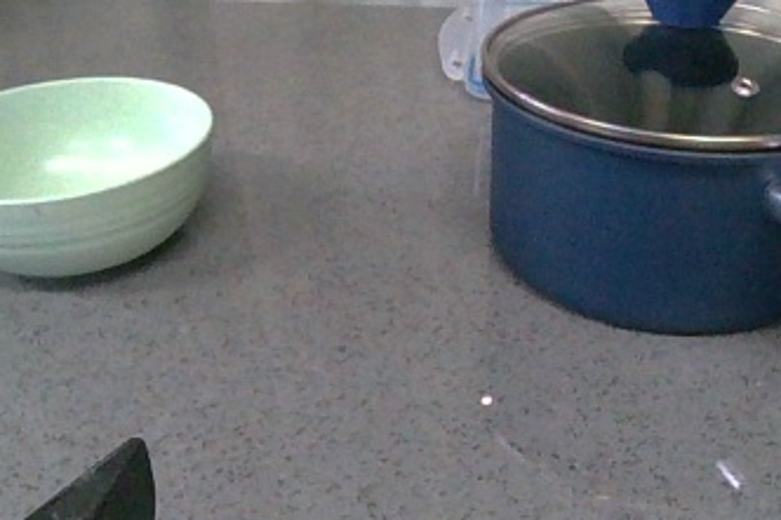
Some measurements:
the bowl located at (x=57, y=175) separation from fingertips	41.8 cm
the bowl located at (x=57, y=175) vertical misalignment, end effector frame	down 12.7 cm
